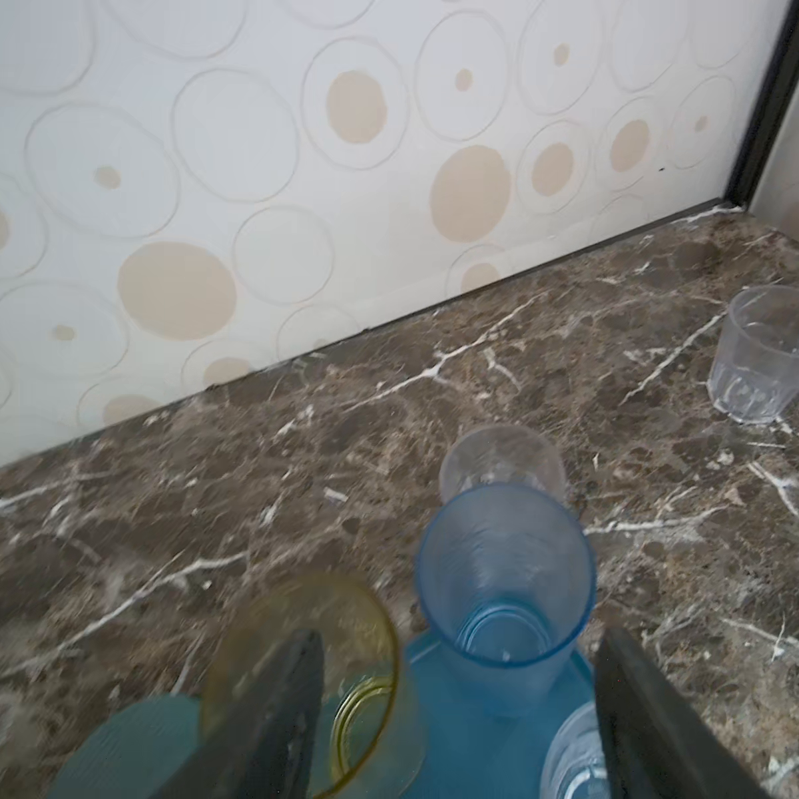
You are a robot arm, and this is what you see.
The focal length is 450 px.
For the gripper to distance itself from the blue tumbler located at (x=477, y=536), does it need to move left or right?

Left

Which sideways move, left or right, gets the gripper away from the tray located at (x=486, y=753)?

Left

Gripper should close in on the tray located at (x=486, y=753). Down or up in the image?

Down

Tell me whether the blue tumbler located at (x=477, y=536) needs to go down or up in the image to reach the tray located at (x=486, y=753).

Down

